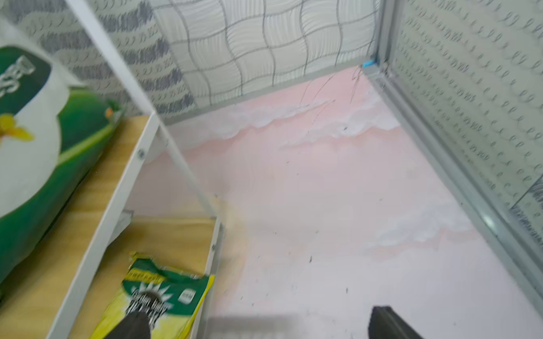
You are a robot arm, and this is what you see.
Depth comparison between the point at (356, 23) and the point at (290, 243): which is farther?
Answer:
The point at (356, 23).
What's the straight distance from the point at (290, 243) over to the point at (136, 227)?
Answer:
20.9 centimetres.
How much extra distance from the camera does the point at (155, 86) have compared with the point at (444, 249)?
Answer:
20.4 centimetres.
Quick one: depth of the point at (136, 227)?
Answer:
35.6 centimetres.
